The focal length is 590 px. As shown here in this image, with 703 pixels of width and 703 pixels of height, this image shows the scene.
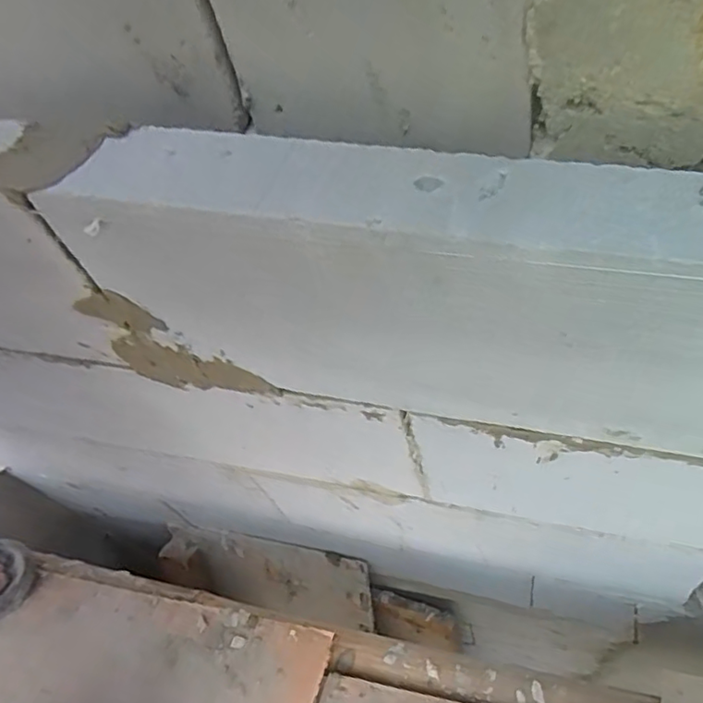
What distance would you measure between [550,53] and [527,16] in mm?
29

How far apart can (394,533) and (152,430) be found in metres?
0.333

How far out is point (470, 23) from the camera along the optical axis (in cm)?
45.2

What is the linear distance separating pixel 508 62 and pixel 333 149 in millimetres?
163

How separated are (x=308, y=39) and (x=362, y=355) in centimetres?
25.8

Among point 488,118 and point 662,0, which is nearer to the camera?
point 662,0

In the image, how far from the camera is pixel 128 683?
2.477 feet

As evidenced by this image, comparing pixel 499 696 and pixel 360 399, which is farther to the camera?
pixel 499 696

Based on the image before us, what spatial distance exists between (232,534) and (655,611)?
70.4 cm

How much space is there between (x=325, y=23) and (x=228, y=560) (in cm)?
89.7

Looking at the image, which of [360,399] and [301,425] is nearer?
[360,399]

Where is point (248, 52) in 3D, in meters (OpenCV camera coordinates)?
(-0.078, -0.245, 0.539)

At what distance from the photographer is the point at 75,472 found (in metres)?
1.017

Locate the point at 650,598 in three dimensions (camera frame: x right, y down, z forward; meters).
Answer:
(0.403, 0.334, 0.716)

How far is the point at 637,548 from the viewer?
59.4 cm

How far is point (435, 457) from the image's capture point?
0.560 meters

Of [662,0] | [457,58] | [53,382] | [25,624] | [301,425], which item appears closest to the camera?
[662,0]

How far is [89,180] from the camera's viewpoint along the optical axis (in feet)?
1.388

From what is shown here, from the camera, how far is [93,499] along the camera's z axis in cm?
114.6

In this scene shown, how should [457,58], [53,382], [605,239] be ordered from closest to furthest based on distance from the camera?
[605,239] < [457,58] < [53,382]

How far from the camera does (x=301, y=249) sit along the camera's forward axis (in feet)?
1.265

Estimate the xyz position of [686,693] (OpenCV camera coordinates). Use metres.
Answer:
(0.373, 0.382, 0.576)

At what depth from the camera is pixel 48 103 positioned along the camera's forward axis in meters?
0.639
